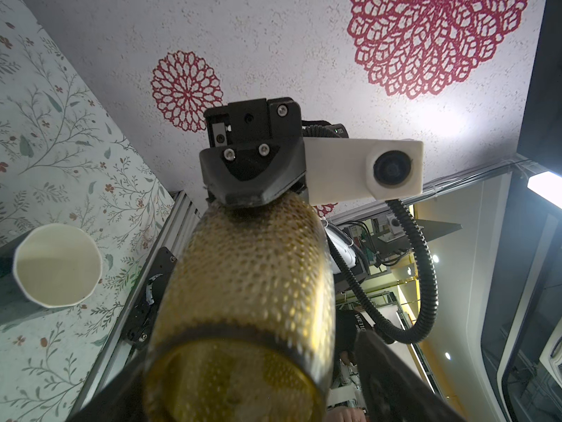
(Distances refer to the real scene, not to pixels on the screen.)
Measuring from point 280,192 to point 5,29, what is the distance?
574mm

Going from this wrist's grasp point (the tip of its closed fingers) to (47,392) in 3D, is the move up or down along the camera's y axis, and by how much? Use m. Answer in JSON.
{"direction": "down", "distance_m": 0.158}

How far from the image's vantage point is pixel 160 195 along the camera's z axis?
595 millimetres

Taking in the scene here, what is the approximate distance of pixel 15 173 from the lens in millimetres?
308

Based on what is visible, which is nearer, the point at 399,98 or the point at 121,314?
the point at 121,314

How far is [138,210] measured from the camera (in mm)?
509

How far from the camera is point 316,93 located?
582mm

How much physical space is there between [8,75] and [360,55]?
0.647 m

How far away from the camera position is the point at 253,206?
0.296ft

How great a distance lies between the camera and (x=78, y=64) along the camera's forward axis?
19.99 inches

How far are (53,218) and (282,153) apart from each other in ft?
1.326

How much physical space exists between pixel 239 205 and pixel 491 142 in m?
0.868

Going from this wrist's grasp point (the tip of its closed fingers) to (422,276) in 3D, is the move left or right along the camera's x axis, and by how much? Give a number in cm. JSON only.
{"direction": "right", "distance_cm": 9.2}

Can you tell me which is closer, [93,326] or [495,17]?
[93,326]

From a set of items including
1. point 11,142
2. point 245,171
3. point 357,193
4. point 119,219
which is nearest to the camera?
point 245,171

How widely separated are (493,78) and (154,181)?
0.868 meters

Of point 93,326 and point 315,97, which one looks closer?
point 93,326

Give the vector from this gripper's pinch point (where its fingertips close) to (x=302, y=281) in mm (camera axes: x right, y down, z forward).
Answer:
(13, -30, -23)

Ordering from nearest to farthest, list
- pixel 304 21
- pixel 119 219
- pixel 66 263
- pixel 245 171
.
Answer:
pixel 245 171, pixel 66 263, pixel 119 219, pixel 304 21

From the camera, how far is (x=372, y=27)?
0.519 m

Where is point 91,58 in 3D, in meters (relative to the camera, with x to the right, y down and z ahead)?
(-0.426, -0.321, 0.504)

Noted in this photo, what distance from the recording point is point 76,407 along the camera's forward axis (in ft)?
0.974

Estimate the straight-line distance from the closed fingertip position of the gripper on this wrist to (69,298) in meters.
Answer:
0.261

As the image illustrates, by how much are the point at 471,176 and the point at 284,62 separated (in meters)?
0.621

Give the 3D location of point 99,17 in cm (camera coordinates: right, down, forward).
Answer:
(-37.8, -37.9, 46.8)

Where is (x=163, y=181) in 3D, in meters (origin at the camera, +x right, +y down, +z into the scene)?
(-0.349, -0.082, 0.681)

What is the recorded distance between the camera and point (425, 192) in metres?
0.737
